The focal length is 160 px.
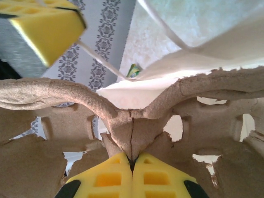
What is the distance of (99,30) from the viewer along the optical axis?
645mm

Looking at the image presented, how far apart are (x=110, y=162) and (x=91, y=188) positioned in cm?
2.1

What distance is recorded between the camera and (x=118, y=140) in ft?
0.286

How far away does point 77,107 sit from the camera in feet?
0.347

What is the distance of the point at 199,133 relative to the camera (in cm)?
10.3

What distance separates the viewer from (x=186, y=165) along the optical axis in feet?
0.351

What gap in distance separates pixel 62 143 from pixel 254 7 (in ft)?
1.267

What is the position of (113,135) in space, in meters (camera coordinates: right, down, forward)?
(-0.010, 0.019, 0.087)

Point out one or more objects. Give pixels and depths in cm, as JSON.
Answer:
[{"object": "brown moulded-pulp cup carrier", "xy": [62, 94], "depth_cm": 8.0}]

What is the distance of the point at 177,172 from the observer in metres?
0.069

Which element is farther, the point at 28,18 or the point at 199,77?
the point at 28,18

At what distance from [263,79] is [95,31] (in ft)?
2.158

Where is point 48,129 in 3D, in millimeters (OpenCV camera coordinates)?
(-60, 21, 115)

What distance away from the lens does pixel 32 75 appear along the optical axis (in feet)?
0.412

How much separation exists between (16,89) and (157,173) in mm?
81

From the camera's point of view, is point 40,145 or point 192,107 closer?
point 192,107

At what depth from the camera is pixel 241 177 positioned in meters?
0.100
